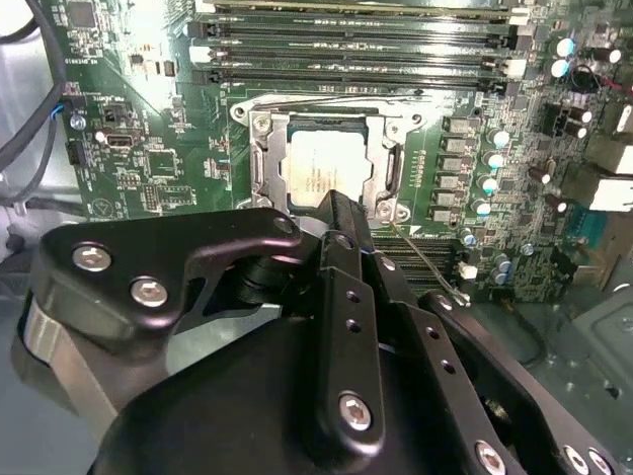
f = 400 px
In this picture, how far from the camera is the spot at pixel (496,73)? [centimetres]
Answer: 19.8 cm.
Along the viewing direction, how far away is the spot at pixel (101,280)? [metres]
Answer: 0.068 m.
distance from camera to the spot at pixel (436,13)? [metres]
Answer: 0.192 m.
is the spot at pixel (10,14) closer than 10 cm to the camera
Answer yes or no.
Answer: No.
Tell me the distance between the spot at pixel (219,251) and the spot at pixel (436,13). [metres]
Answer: 0.170 m.
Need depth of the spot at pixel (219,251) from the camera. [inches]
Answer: 3.6 in.
